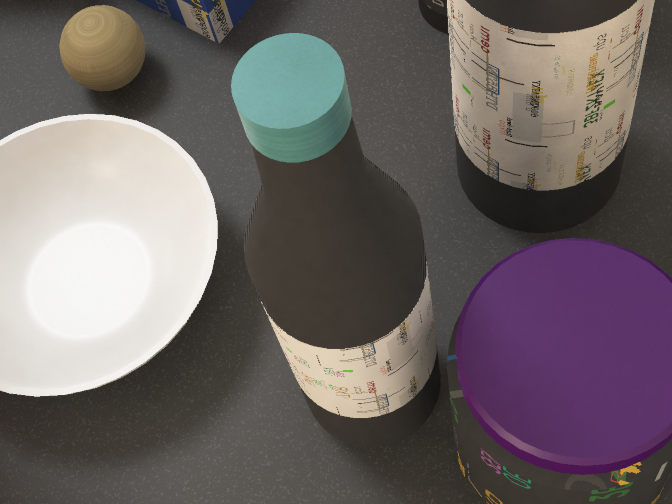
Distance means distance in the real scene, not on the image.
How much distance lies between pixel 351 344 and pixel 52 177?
9.03 inches

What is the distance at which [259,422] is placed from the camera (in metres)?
0.504

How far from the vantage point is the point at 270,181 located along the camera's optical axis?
1.068 ft

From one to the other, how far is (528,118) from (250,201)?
0.161 m

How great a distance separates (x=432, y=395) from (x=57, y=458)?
0.169 meters

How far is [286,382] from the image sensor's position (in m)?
0.510

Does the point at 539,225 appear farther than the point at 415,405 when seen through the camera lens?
Yes

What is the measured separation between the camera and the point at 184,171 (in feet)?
1.731

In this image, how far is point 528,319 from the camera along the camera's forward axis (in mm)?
395

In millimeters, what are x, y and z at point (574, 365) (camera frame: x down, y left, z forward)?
(38, -79, 386)

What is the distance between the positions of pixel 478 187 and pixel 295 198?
0.670 feet

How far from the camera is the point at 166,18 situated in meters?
0.609

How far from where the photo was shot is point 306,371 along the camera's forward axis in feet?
1.393

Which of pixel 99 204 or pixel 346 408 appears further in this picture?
pixel 99 204

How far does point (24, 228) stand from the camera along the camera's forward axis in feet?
1.814

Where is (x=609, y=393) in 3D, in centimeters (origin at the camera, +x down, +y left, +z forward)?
(4.6, -9.0, 38.0)

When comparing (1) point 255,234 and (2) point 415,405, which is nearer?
(1) point 255,234
